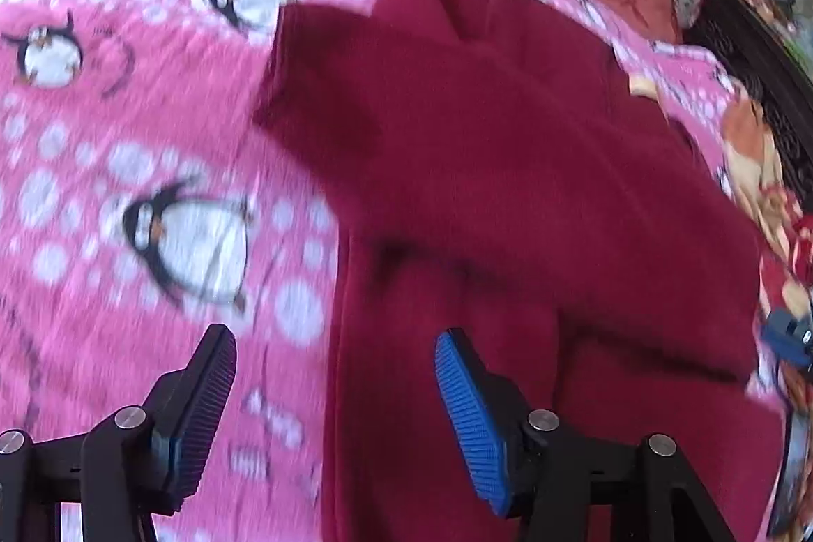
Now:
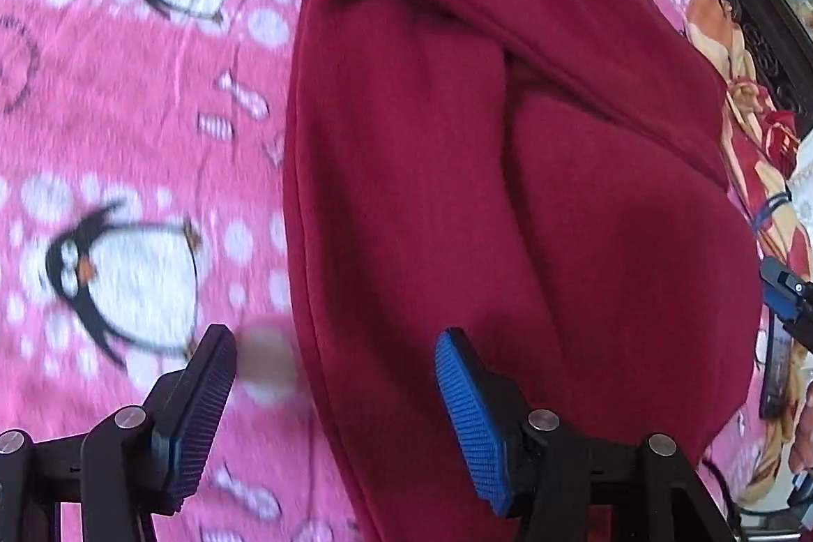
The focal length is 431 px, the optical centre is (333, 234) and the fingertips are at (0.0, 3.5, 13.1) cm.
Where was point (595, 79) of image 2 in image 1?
[645, 320]
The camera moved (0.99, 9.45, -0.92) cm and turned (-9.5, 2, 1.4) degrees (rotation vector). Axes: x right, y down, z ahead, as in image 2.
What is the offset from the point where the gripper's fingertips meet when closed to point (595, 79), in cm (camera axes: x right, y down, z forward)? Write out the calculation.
Same point in image 1: (645, 320)
Lens distortion: too large to triangulate
Depth ~ 19.7 cm
Right of the camera ~ 14.7 cm
Down from the camera ~ -8.6 cm
From the fingertips = (right, down, depth) - fingertips = (14.7, -8.6, 19.7) - (0.0, 3.5, 13.1) = (14.7, -12.1, 6.6) cm
Between the fingers? no
